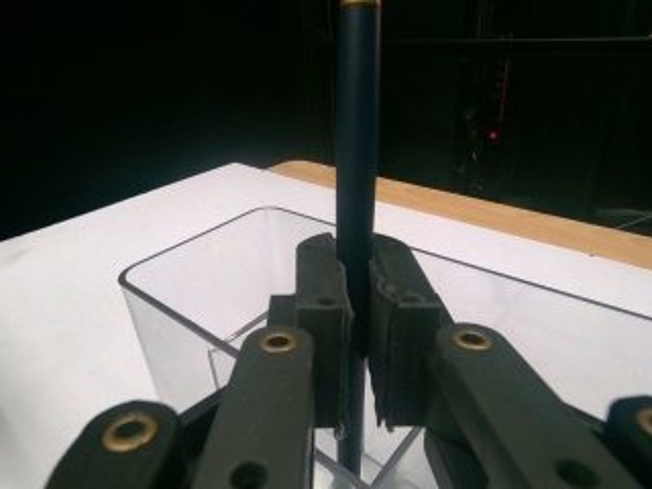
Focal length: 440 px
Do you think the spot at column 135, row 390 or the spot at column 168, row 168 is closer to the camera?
spot at column 135, row 390
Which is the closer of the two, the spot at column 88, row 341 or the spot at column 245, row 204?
spot at column 88, row 341
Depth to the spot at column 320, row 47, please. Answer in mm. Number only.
1303
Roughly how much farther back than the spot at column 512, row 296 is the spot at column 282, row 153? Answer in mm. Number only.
1248
